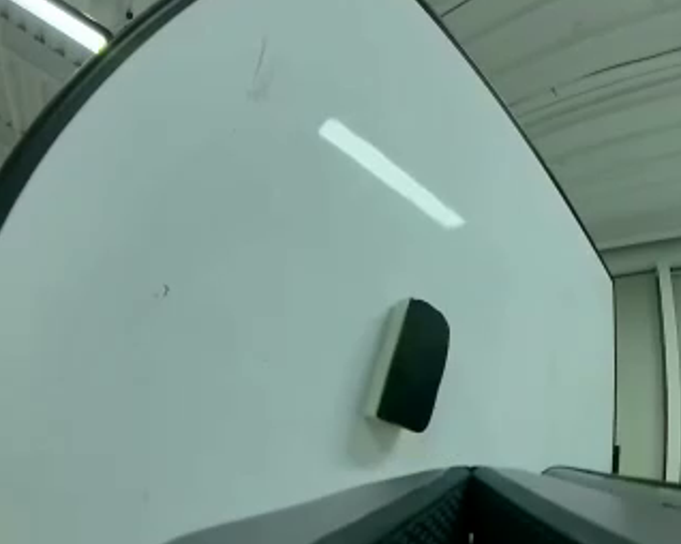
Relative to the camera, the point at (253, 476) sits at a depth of 18 cm.
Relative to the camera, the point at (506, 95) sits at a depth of 141 cm.
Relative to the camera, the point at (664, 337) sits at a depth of 120 cm.
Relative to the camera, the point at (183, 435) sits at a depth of 17 cm.
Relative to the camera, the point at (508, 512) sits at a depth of 6 cm.
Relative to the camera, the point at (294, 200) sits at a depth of 23 cm.
